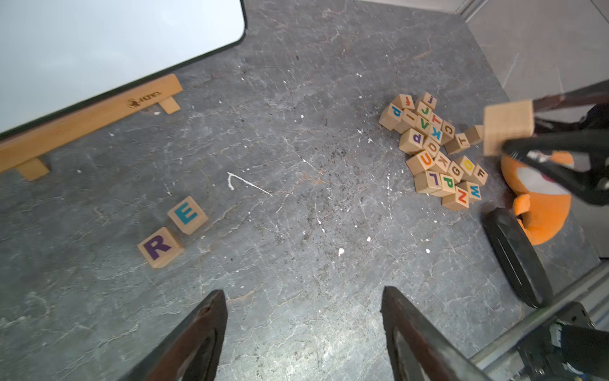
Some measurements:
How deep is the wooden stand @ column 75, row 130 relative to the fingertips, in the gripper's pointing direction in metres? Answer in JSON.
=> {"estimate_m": 0.155}
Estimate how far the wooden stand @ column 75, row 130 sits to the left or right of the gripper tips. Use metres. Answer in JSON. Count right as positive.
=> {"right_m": -0.235}
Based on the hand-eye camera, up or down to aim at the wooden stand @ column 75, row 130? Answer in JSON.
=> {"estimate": "up"}
